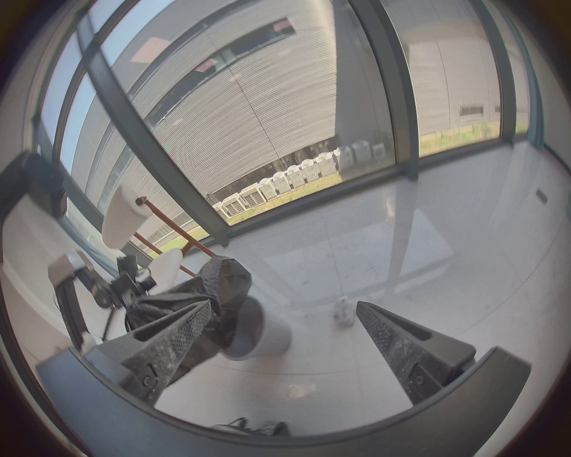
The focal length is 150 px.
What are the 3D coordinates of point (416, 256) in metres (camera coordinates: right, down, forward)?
(0.528, 0.111, 0.491)

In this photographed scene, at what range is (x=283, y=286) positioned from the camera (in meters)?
0.71

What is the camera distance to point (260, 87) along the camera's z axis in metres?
0.55

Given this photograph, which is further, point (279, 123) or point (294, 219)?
point (294, 219)

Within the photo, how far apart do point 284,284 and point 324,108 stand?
87.5cm

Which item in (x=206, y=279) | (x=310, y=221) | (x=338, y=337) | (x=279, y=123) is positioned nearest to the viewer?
(x=206, y=279)

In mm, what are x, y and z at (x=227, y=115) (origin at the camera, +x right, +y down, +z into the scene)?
(-283, -561, 628)

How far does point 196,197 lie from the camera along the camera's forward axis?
878 millimetres

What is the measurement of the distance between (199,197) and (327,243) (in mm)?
833

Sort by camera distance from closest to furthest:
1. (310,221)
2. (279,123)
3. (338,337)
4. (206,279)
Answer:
(206,279), (338,337), (279,123), (310,221)

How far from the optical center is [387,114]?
0.59 m

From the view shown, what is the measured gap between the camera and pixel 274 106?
2.001 ft

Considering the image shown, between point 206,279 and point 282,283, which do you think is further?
point 282,283

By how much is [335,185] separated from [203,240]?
1178mm

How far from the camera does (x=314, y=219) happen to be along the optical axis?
0.90m

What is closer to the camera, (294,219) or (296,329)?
(296,329)

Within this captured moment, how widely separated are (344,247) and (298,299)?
1.042ft

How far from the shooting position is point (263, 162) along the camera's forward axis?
2.650 ft

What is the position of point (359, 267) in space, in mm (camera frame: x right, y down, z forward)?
(312, 163, 595)

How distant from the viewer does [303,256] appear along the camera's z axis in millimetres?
770

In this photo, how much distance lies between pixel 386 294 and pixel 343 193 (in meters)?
0.60

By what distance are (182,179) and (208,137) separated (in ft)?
0.99

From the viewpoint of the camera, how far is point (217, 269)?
0.34m
